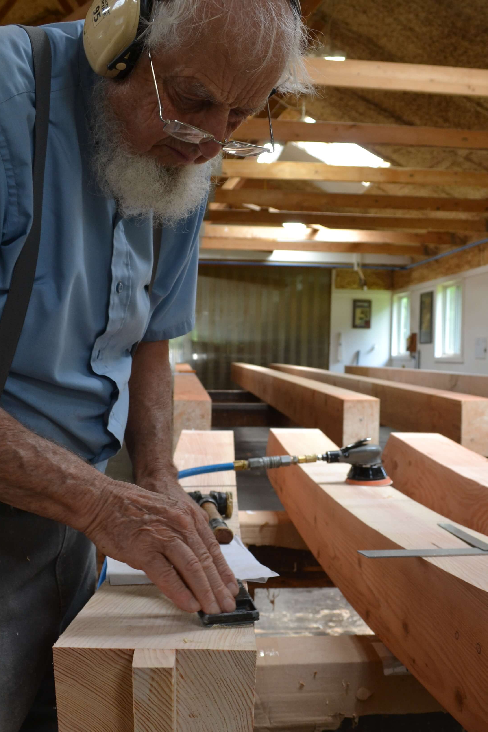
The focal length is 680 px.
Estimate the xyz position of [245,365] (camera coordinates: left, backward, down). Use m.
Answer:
(-0.02, -6.44, 0.00)

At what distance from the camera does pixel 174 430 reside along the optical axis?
2.61 m

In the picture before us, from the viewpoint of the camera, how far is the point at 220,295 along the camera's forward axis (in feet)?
38.0

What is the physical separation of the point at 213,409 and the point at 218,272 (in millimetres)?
7665

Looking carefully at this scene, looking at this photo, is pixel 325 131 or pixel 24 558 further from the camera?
pixel 325 131

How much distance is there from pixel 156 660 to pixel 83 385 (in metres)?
0.57

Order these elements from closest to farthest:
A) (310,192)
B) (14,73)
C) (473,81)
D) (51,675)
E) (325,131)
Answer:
(14,73)
(51,675)
(473,81)
(325,131)
(310,192)

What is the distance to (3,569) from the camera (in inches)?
44.4

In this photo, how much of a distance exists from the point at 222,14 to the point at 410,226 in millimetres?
8610

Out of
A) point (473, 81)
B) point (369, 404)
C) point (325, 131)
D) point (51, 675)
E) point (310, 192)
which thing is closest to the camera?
point (51, 675)

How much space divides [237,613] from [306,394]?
2351mm

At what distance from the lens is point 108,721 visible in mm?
800

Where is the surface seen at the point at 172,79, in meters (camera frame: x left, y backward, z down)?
(0.12, -1.15, -0.47)

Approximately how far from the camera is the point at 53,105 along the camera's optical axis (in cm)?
115

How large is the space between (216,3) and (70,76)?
0.29m

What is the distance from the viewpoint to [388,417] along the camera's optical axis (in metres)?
3.50

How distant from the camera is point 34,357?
112cm

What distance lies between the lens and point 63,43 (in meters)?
1.23

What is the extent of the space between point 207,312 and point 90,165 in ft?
33.9

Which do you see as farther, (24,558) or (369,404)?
(369,404)

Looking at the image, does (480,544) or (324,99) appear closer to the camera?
(480,544)

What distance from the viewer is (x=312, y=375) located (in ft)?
17.7

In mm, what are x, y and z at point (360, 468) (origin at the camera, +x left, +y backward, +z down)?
(-287, -1642, 251)
